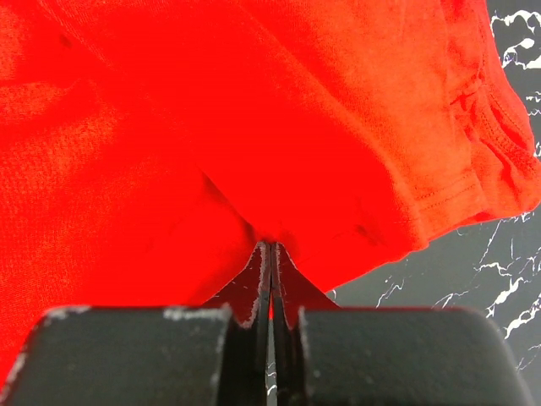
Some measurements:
<question>Which sits further from the lens, point x=508, y=123 or point x=245, y=85?
a) point x=245, y=85
b) point x=508, y=123</question>
<answer>b)</answer>
<question>Depth-wise, which is further back, point x=196, y=164 or point x=57, y=160?
a) point x=57, y=160
b) point x=196, y=164</question>
<answer>b)</answer>
<question>Estimate how far point x=196, y=164 lies from point x=166, y=157 in the physical scene.</question>
<answer>0.5 inches</answer>
<question>Say the depth of point x=166, y=157.
a) 5.1 inches
b) 9.5 inches</question>
<answer>a)</answer>
<question>How far away from the viewer does point x=434, y=19 sit?
a) 6.5 inches
b) 9.9 inches</question>
<answer>a)</answer>
<question>At what distance from the camera does point x=323, y=47 appear?
a) 5.6 inches
b) 2.0 inches
c) 3.3 inches
d) 9.4 inches</question>
<answer>a)</answer>
